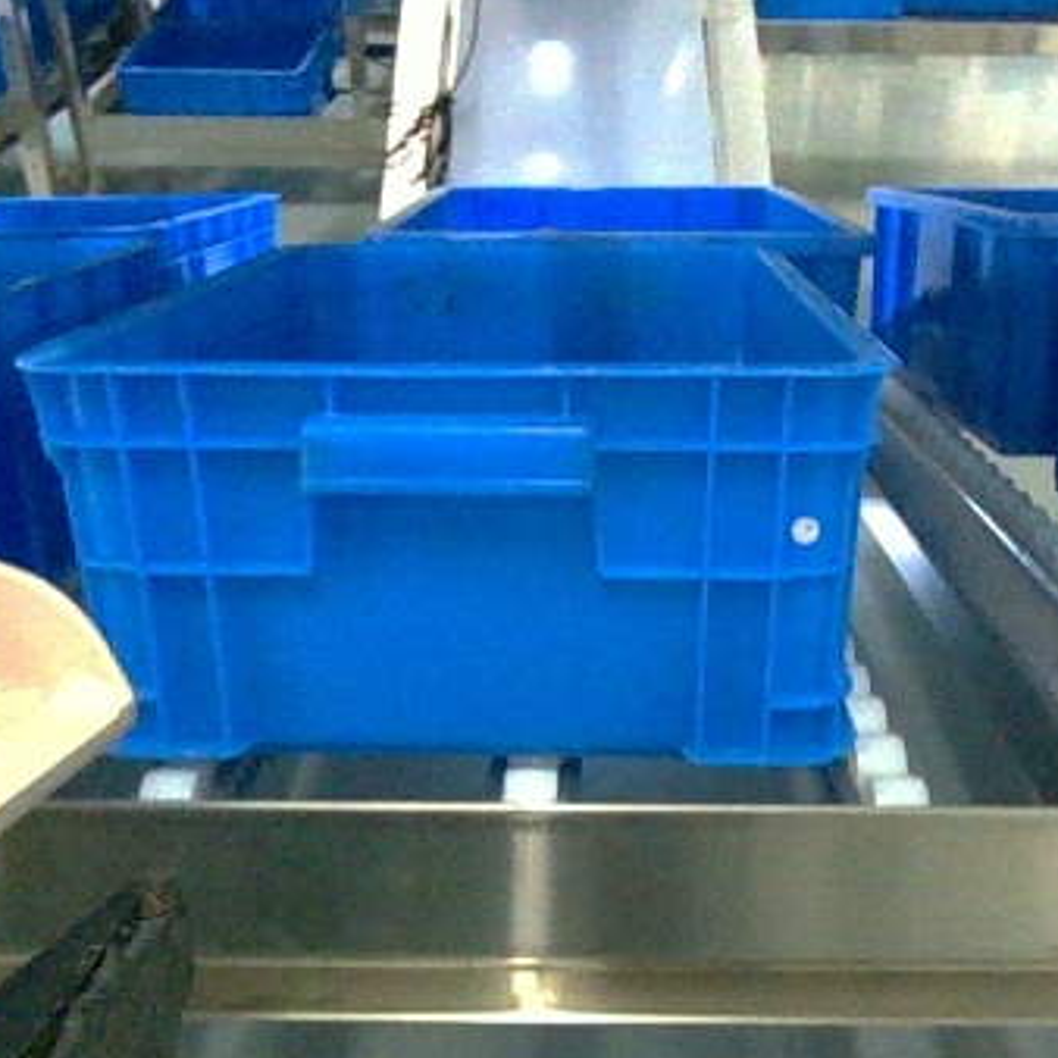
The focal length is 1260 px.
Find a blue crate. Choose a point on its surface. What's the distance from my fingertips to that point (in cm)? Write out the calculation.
Where the fingertips would meet: pixel (693, 935), depth ≈ 10.1 cm
Blue crate: pixel (518, 499), depth ≈ 46.1 cm
Ahead = object depth - fingertip depth = 46.1 - 10.1 = 36.0 cm
Right of the fingertips ≈ -3.2 cm
Down from the fingertips ≈ -7.8 cm
Distance = sqrt(ahead^2 + right^2 + down^2) = sqrt(36.0^2 + (-3.2)^2 + (-7.8)^2) = 37.0 cm
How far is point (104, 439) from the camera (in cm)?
45.3
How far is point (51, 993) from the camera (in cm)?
8.2
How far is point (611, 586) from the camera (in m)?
0.48
